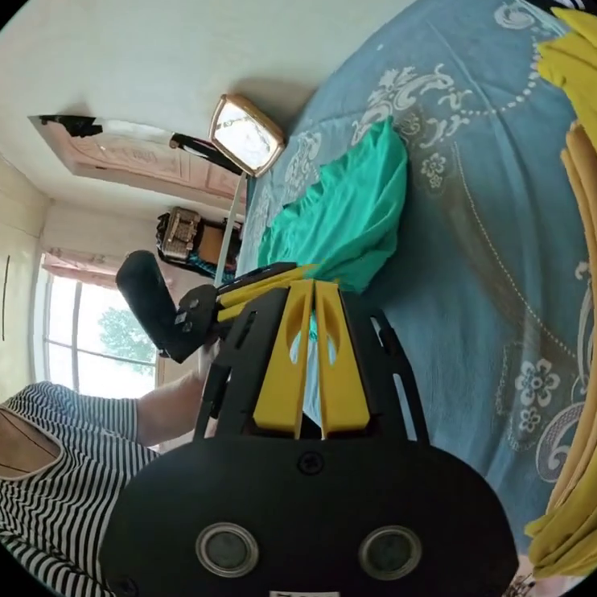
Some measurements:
So how far away from us is the surface at column 179, row 132 in this picture?
992 mm.

In terms of distance from the camera, does the surface at column 174, row 290 exceed the surface at column 223, row 106? (Y/N)
Y.

So how far away from us is the surface at column 193, row 221 in this picture?
2260 mm.

Tell me how far into the scene the surface at column 173, row 211 sits, measured from the camera.
2178 mm.

